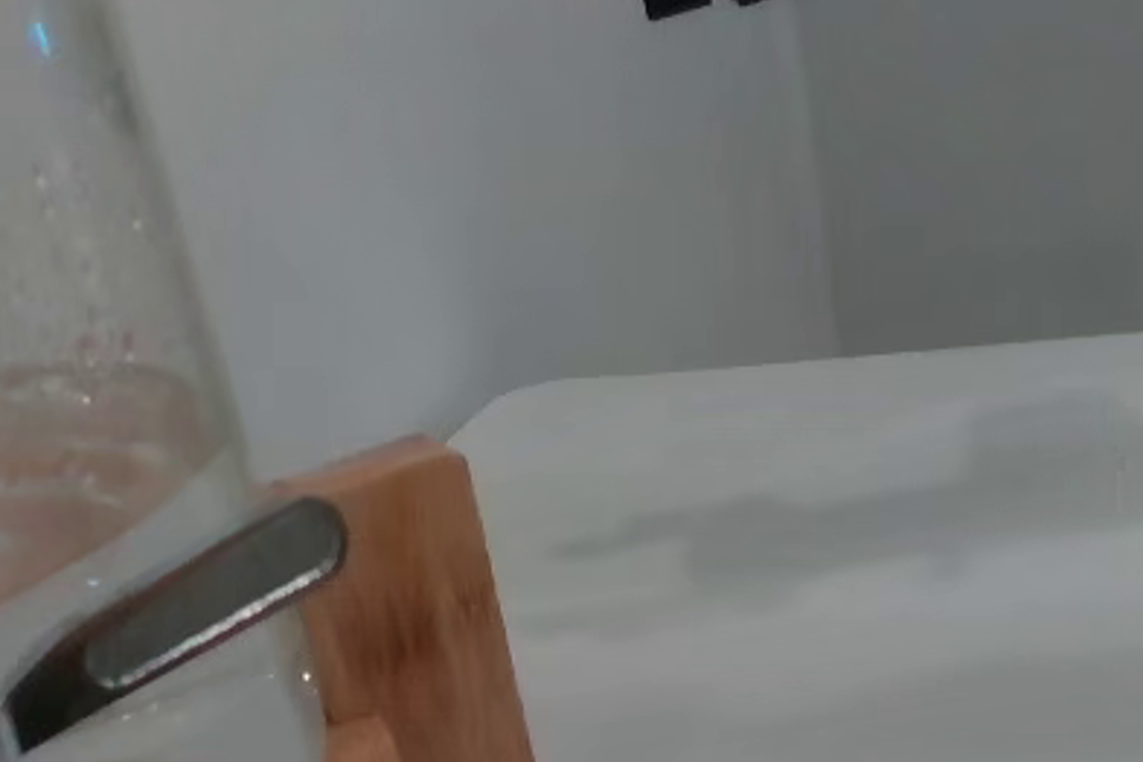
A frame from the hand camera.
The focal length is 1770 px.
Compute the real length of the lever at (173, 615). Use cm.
Looks like 4.0 centimeters.

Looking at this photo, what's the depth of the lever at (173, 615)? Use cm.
Roughly 18.4 centimeters from the viewpoint.

